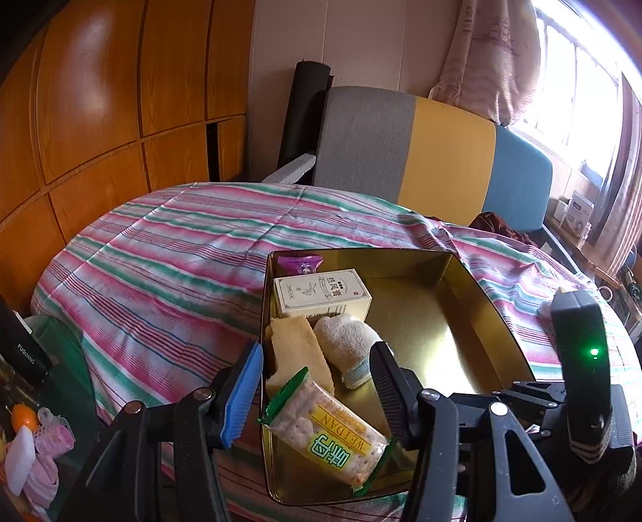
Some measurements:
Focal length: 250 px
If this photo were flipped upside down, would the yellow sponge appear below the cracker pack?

yes

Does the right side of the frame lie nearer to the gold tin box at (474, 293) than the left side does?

yes

